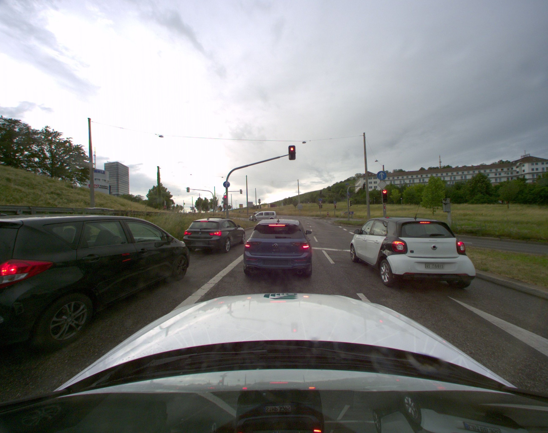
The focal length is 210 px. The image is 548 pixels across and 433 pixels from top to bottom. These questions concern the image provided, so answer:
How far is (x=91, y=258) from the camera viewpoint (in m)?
2.77

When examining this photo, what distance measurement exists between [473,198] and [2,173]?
369 ft

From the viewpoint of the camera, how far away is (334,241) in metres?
12.3

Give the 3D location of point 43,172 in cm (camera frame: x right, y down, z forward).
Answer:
(-3990, -714, 3491)

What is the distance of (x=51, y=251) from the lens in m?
2.42

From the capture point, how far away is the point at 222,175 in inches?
707

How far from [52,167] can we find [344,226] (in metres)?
48.8

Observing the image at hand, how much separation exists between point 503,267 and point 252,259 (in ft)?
22.0

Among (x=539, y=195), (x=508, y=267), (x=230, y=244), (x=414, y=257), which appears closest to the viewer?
(x=414, y=257)

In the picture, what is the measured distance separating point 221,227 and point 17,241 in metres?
6.34

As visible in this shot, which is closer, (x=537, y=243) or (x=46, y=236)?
(x=46, y=236)

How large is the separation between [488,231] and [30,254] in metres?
22.0

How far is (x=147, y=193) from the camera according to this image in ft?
225

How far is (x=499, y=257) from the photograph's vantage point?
24.0ft

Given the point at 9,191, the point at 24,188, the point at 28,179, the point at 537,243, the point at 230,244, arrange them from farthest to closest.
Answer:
1. the point at 28,179
2. the point at 24,188
3. the point at 9,191
4. the point at 537,243
5. the point at 230,244

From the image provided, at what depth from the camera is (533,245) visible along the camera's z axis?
37.7 feet

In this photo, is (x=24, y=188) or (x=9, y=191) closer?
(x=9, y=191)

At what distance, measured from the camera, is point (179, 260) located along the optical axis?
16.1 ft

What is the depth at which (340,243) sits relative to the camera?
1144 centimetres

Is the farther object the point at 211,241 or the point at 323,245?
the point at 323,245

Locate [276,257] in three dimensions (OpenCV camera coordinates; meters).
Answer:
(-0.04, 0.96, 4.76)

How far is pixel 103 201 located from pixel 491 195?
106854mm

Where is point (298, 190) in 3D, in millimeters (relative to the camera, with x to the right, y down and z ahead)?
(6926, -7975, 67914)
